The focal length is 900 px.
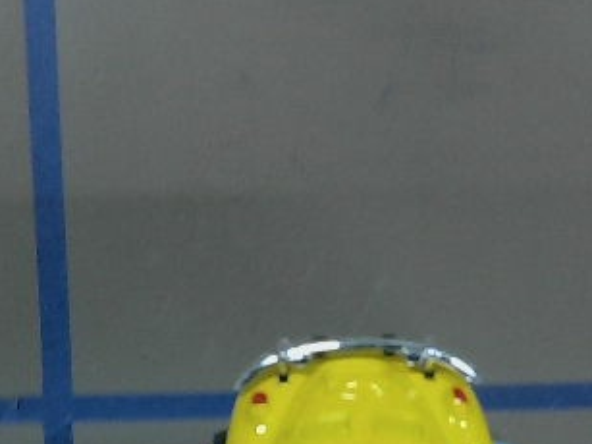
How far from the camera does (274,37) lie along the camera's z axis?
0.306m

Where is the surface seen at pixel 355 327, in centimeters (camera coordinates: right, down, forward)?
(2.1, 3.7, 31.4)

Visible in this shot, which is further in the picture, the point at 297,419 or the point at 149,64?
the point at 149,64

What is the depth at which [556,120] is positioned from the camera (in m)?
0.314

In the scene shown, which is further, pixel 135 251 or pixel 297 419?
pixel 135 251

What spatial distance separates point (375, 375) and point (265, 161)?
0.172m

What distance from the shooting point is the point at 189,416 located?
31.2 cm

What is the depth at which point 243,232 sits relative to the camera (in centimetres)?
30.9

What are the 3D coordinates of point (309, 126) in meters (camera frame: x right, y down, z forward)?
(0.005, -0.032, 0.308)

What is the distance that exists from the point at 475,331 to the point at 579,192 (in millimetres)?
60

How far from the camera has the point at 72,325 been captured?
1.009ft

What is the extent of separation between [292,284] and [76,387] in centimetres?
8.3

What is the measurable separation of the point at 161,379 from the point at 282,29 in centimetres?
12.6

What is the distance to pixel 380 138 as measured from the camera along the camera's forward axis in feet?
1.017

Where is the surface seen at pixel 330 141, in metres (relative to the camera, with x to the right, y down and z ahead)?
(0.012, -0.027, 0.309)

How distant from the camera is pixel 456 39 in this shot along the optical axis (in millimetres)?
310

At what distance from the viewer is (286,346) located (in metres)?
0.312

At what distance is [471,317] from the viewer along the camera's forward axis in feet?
1.038

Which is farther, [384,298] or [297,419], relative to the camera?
[384,298]

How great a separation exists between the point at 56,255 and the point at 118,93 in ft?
0.192

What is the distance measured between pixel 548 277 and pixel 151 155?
145 millimetres
